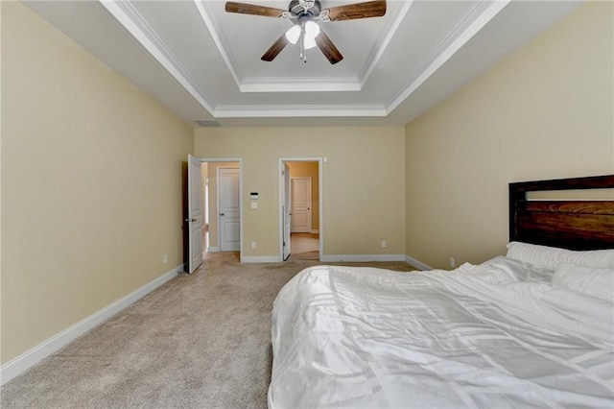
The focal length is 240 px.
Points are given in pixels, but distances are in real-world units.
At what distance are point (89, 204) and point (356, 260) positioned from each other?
395 centimetres

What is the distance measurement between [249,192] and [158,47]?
2624 mm

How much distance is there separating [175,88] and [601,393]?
3974 mm

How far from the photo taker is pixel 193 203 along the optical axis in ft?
13.4

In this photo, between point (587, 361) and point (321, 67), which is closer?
point (587, 361)

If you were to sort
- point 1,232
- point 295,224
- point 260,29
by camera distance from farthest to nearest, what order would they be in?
point 295,224 → point 260,29 → point 1,232

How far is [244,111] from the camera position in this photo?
3979 mm

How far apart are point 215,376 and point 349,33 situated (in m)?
3.27

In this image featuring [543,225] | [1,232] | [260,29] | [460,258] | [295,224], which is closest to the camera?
[1,232]

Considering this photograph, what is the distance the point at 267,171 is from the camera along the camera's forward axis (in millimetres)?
4566

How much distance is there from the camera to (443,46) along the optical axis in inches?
93.0

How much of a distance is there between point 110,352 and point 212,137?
3616mm

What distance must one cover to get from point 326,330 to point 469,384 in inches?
21.3

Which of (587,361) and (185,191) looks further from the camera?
(185,191)

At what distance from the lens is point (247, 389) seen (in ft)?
4.93

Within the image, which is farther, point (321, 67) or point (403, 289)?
point (321, 67)

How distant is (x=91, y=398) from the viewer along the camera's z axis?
56.7 inches

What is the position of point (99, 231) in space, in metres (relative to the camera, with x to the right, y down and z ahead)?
(-2.09, 0.28, 2.38)

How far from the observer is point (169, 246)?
368cm

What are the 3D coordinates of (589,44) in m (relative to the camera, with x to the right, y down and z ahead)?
(1.98, -1.12, 1.66)

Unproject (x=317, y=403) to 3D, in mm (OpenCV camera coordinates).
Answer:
(32, 640, 761)

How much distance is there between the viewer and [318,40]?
7.30 ft

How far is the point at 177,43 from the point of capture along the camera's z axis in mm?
2363
